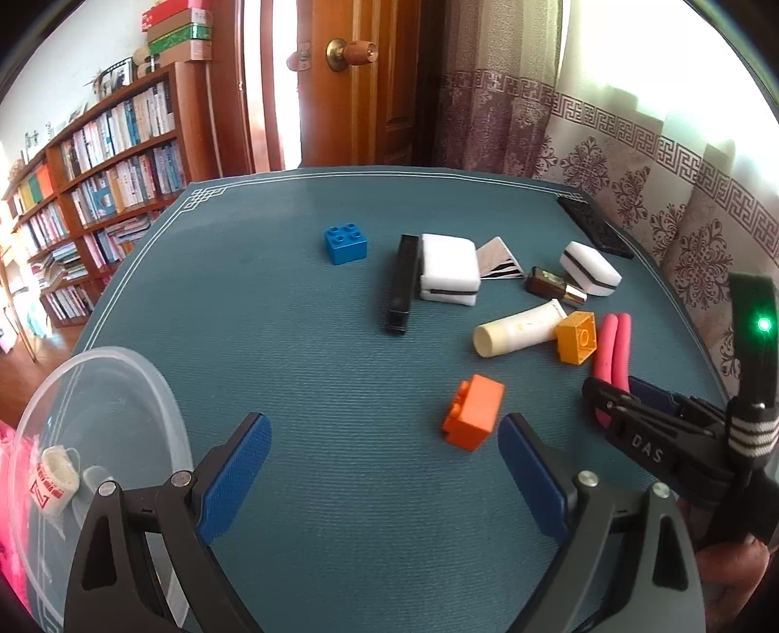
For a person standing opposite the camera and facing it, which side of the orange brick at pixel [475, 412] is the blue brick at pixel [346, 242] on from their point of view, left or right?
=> Right
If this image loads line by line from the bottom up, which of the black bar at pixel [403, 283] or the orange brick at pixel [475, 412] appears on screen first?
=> The orange brick
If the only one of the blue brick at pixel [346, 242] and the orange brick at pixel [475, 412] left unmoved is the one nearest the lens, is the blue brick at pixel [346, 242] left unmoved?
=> No
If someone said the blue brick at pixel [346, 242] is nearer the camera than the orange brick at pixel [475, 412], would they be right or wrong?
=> Wrong
